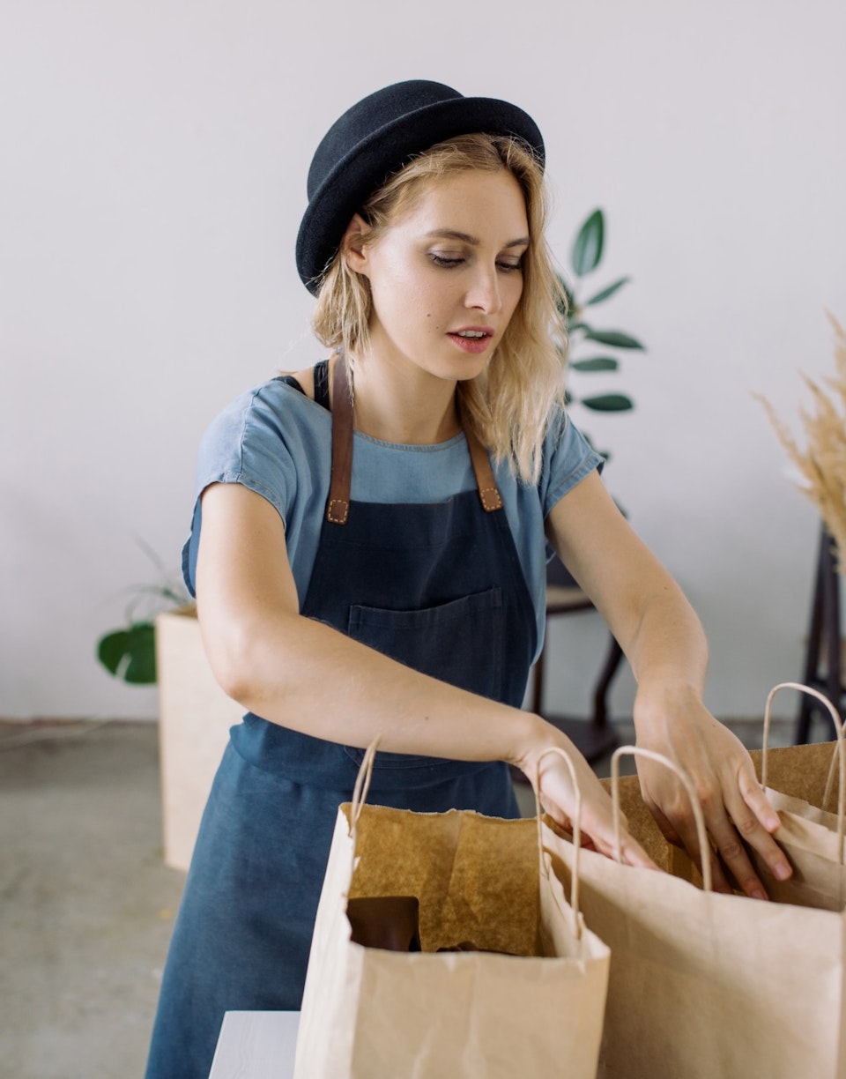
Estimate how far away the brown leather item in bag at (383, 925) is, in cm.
83.1
